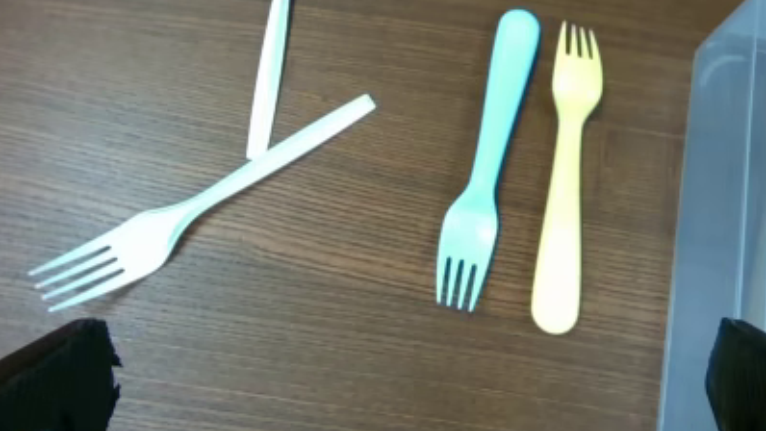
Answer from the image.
The TCP must translate sideways to align with the yellow fork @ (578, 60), by 8.5 centimeters to the right.
Measured from the camera, the yellow fork is 32.4 centimeters away.
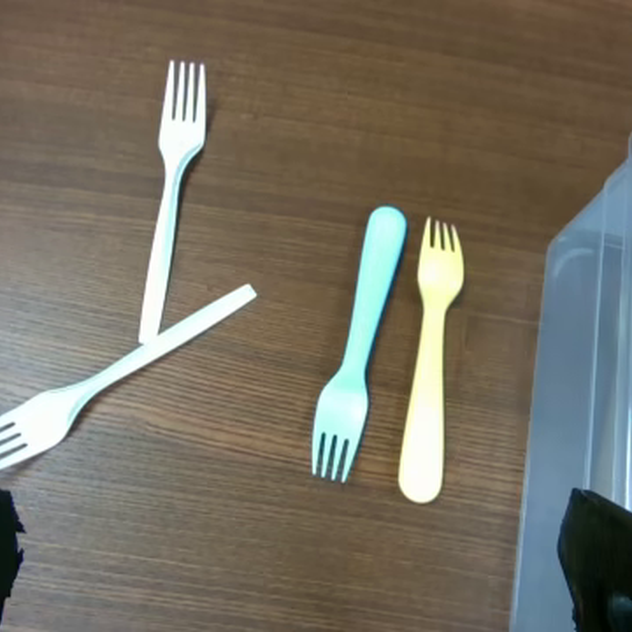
The TCP must translate sideways to align with the yellow fork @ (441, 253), by 8.4 centimeters to the right.
Measured from the camera, the yellow fork is 32.0 centimeters away.
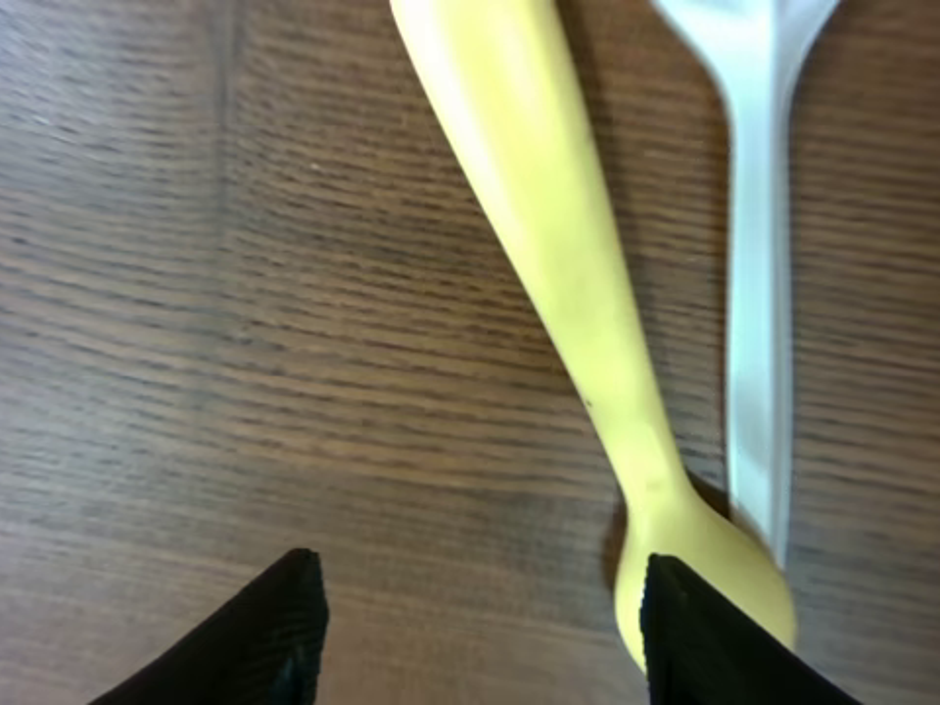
The TCP must translate sideways to align with the white spoon @ (751, 36), by 4.0 centimeters to the right.
Measured from the camera, the yellow spoon @ (484, 46) is 9.1 centimeters away.
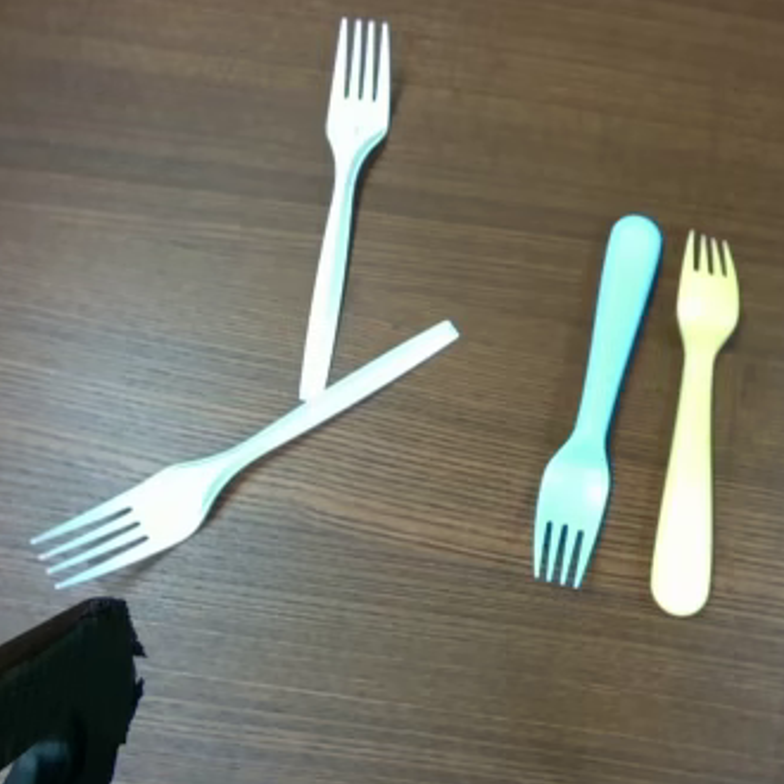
The TCP must translate sideways to align with the yellow fork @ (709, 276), by 8.5 centimeters to the right.
Measured from the camera, the yellow fork is 32.3 centimeters away.
